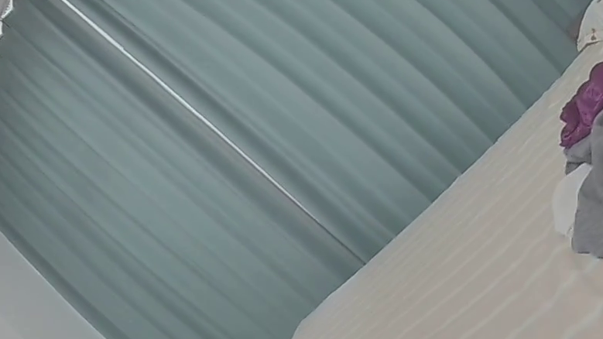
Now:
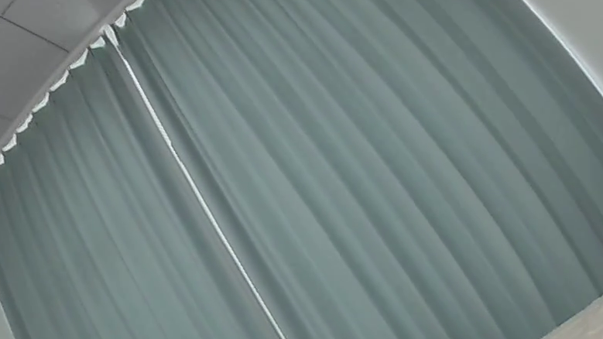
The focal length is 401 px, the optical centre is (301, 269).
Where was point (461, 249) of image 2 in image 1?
[424, 62]
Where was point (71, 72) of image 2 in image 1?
[5, 21]
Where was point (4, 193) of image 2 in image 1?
out of view
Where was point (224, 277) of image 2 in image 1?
[214, 152]
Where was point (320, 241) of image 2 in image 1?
[291, 91]
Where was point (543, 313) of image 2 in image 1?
[512, 102]
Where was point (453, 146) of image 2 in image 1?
out of view
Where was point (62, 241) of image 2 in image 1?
[57, 177]
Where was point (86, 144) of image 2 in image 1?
[45, 81]
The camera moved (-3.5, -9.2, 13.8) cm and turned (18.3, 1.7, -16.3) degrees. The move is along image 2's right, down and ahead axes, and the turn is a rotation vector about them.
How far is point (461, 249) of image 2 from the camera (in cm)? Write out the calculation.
Same point in image 1: (424, 62)
Lens distortion: too large to triangulate
Estimated depth ≈ 150.1 cm
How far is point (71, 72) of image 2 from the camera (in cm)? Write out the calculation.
Same point in image 1: (5, 21)
Lens distortion: too large to triangulate
Estimated depth ≈ 208.5 cm
